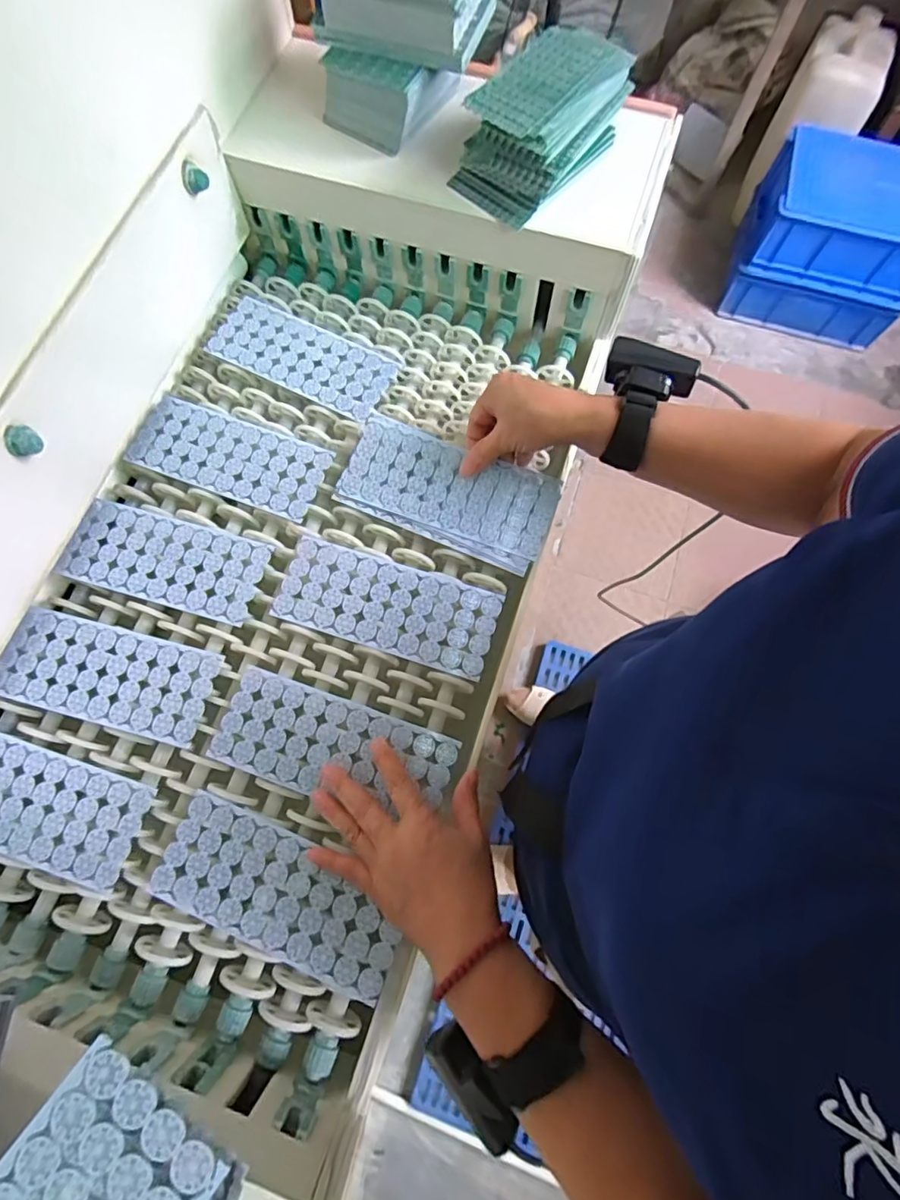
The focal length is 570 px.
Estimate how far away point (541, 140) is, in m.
0.471
